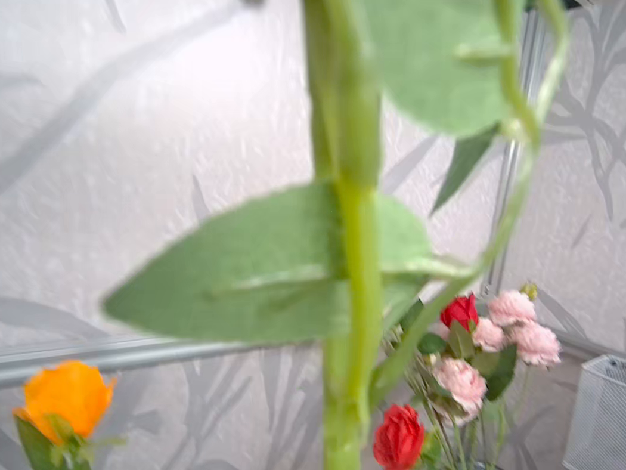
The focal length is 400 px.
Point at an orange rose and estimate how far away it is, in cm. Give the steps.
Location: (65, 390)
Endpoints: (31, 379), (99, 419)
Apparent size = sqrt((99 - 31)^2 + (419 - 379)^2) = 79 px
True size: about 6.2 cm
Depth = focal length * true size / apparent size = 400 * 6.2 / 79 = 31.4 cm
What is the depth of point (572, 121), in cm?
76.6
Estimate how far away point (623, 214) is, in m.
0.704
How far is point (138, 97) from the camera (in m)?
0.473
